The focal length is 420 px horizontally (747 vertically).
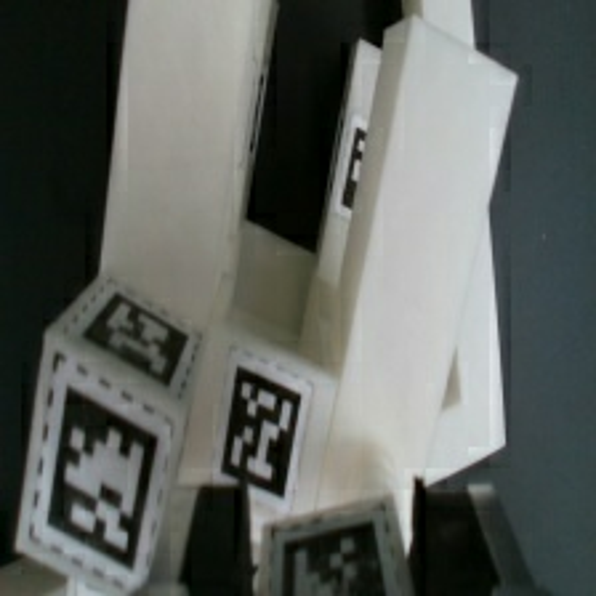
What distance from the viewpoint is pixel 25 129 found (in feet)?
0.662

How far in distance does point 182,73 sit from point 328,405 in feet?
0.209

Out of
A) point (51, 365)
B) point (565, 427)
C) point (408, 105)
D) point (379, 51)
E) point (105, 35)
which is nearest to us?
point (51, 365)

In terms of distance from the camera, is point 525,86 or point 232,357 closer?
point 232,357

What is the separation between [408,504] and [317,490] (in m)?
0.027

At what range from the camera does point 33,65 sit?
198 millimetres

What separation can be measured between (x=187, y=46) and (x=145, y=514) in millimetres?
63

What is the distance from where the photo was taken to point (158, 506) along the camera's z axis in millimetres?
91

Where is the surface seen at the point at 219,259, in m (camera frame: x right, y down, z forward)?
(-0.023, -0.005, 0.114)

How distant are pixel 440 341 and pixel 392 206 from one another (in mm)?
26

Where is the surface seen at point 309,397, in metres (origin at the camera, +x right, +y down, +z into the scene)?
(0.002, 0.017, 0.120)

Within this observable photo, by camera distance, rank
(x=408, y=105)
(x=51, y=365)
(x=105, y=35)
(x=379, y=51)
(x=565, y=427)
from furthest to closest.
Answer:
1. (x=565, y=427)
2. (x=105, y=35)
3. (x=379, y=51)
4. (x=408, y=105)
5. (x=51, y=365)

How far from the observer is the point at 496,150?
0.361 ft

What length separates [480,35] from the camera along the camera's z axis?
0.669ft

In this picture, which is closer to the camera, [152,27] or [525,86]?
[152,27]

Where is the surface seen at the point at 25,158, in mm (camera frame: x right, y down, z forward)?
(-134, -37, 204)

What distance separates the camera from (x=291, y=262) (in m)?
0.207

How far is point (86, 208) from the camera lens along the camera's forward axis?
20.8 cm

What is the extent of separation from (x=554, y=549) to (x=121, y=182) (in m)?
0.263

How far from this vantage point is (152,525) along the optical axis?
9.2cm

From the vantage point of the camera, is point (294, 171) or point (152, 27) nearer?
point (152, 27)

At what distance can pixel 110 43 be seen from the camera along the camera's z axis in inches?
7.80
